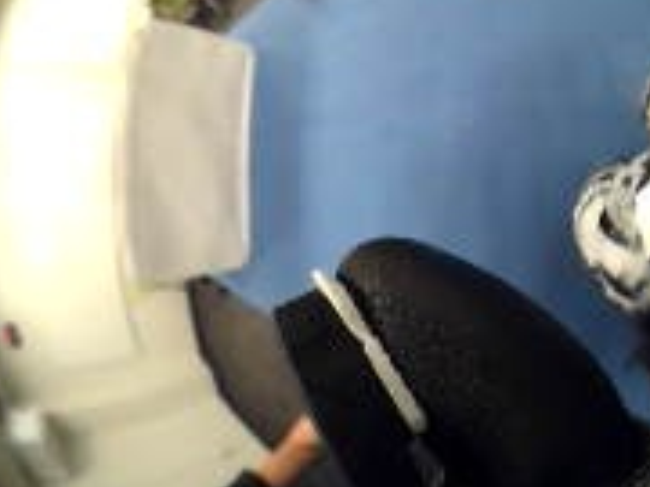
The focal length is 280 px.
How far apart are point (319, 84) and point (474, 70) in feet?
0.512

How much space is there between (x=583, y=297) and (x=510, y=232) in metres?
0.063

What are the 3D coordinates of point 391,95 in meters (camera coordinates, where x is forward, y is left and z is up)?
(0.195, -0.053, 0.115)

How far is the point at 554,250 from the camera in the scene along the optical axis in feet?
0.457

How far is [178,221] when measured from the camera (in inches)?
12.40

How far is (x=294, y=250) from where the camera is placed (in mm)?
313

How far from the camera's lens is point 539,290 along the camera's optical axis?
0.150m

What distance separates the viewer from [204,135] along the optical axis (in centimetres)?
31.5

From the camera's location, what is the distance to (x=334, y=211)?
25.9 cm

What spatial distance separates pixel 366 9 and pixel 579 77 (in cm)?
19.1

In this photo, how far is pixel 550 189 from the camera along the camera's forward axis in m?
0.133

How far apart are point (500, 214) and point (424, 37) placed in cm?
14.4

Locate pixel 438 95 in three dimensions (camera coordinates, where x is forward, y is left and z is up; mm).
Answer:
(169, -81, 102)

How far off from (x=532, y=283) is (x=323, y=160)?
0.663ft

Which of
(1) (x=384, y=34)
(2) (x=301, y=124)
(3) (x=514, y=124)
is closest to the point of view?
(3) (x=514, y=124)

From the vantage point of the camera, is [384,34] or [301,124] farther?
[301,124]

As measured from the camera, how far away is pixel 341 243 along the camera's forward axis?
260 mm

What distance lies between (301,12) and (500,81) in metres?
0.249

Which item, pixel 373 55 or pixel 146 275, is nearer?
pixel 373 55

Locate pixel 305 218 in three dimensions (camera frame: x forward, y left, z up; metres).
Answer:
(0.290, 0.020, 0.025)

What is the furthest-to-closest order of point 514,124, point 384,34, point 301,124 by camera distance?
point 301,124
point 384,34
point 514,124

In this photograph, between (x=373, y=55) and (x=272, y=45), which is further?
(x=272, y=45)

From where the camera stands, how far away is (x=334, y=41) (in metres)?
0.225
